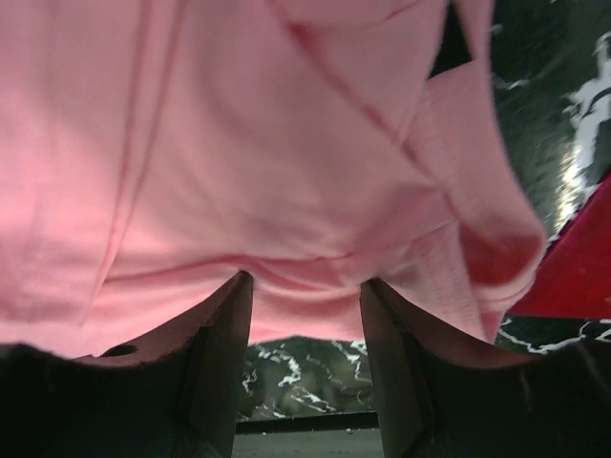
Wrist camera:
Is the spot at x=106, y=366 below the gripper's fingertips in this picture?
yes
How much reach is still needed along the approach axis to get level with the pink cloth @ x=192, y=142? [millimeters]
approximately 11 millimeters
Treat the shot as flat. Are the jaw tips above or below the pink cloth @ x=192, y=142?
below
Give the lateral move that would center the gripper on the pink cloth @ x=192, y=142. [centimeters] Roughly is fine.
3 centimeters to the left
